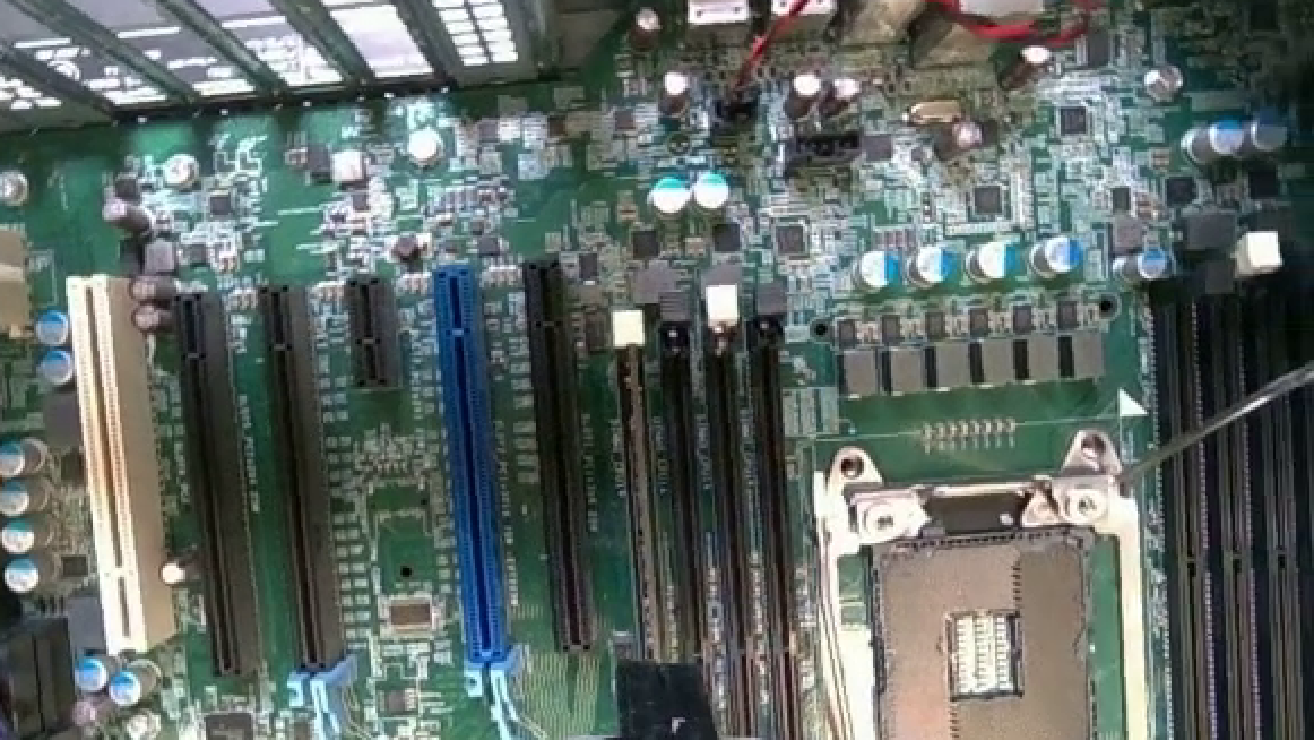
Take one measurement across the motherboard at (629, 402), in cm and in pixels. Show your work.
Actual size ≈ 27.5 cm
Edges: (4, 426), (1157, 383)
Size in pixels = √((1157 − 4)² + (426 − 383)²) = 1154 px
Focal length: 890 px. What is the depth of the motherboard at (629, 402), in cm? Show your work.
Distance from the camera = focal length × actual size / size in pixels = 890 × 27.5 / 1154 = 21.2 cm
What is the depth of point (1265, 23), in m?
0.20
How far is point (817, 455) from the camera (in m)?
0.21
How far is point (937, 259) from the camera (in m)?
0.20
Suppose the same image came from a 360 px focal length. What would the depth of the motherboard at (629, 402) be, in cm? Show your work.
Distance from the camera = focal length × actual size / size in pixels = 360 × 27.5 / 1154 = 8.6 cm
